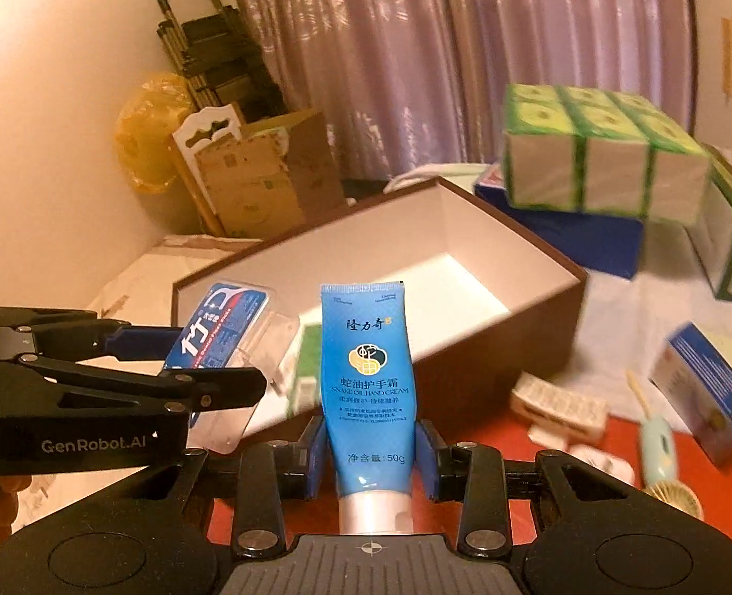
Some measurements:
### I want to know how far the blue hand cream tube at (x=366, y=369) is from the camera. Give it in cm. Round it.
15

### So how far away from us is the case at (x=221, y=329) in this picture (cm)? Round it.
18

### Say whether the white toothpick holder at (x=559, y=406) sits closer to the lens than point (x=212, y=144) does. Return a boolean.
true

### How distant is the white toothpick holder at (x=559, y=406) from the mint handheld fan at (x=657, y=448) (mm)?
98

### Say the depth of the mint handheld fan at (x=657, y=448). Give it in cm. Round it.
23

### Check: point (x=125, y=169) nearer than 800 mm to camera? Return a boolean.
false

